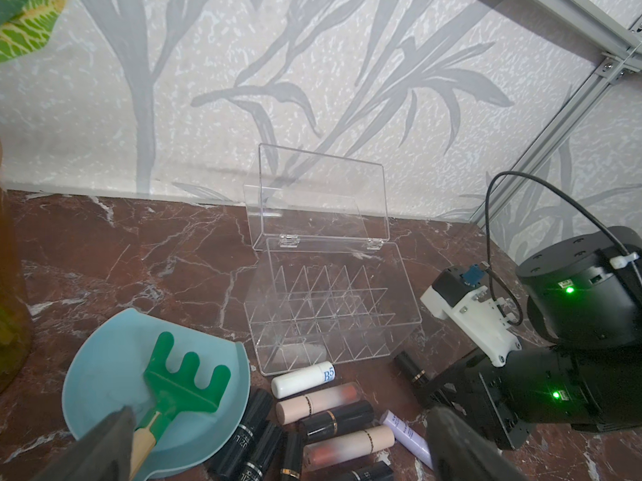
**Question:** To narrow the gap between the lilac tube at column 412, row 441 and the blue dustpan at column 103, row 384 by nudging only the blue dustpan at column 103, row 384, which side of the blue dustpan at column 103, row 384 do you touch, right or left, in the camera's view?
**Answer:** Left.

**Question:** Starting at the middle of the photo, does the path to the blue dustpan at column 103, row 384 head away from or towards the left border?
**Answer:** Towards.

